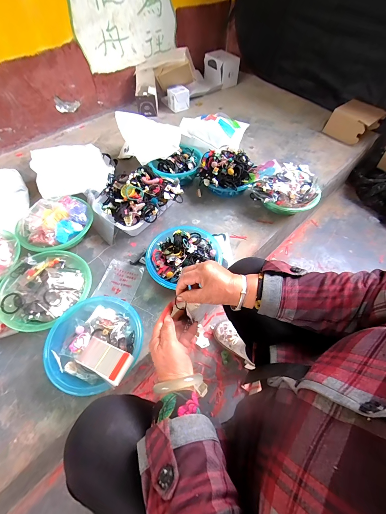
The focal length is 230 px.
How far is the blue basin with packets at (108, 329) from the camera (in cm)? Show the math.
Opposite edges: (44, 346), (142, 346)
Actual span ≈ 25.0 cm
Apparent span = 142 - 44 = 98 px
Depth = focal length · actual span / apparent span = 230 · 25.0 / 98 = 58.7 cm
